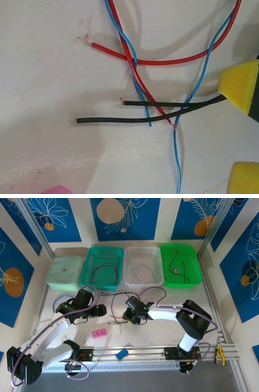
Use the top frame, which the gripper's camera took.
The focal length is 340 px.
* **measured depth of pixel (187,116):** 26.8 cm.
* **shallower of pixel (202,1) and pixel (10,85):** Pixel (10,85).
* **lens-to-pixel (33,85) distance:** 20.7 cm.
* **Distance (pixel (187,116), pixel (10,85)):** 13.5 cm.
